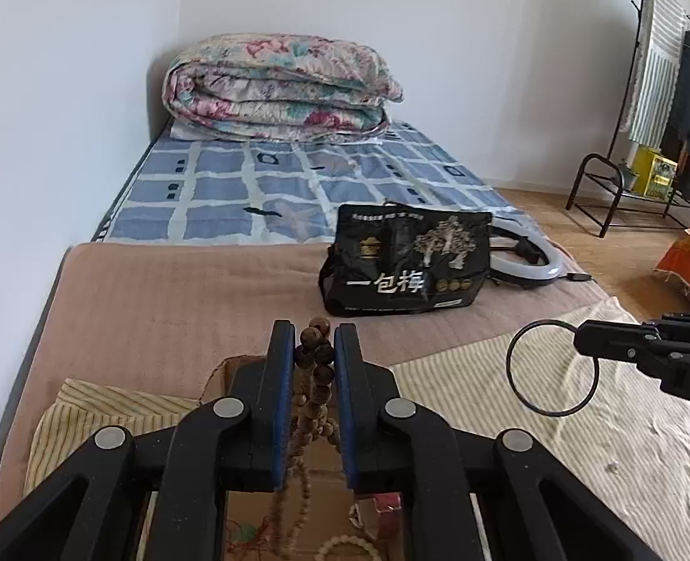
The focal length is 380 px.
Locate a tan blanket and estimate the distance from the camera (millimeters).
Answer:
[185,292], 493 millimeters

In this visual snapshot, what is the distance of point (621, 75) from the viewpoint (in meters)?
1.725

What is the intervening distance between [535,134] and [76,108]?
215.6 centimetres

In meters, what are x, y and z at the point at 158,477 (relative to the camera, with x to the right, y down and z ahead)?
(-0.037, 0.042, 0.065)

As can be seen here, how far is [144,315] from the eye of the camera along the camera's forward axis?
1.445 ft

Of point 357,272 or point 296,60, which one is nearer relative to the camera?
point 357,272

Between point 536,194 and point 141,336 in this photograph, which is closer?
point 141,336

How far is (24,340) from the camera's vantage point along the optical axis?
344 millimetres

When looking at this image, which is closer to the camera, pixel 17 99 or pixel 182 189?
pixel 17 99

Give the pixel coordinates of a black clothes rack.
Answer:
[612, 201]

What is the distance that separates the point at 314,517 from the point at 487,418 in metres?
0.227

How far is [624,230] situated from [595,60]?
1.039m

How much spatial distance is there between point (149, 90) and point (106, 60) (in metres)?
0.406

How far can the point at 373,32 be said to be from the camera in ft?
4.549

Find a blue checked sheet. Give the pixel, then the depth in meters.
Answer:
(285, 186), 0.841 meters

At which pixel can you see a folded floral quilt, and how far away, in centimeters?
(279, 92), 103.0 centimeters

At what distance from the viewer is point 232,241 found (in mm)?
627

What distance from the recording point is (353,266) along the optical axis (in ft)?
1.581

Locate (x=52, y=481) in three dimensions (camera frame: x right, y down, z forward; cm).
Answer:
(-5.4, 4.2, 5.1)

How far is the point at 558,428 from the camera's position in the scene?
0.397 metres

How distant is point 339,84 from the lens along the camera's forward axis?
1038 mm
